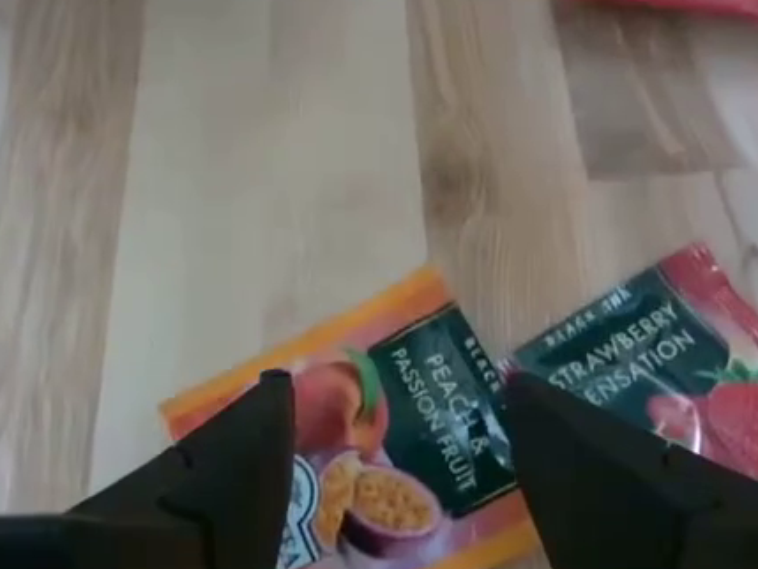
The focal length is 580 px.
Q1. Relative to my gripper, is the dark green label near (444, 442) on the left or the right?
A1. right

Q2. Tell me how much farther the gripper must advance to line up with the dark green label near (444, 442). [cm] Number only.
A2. 1.4

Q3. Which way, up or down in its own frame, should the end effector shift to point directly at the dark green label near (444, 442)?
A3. down

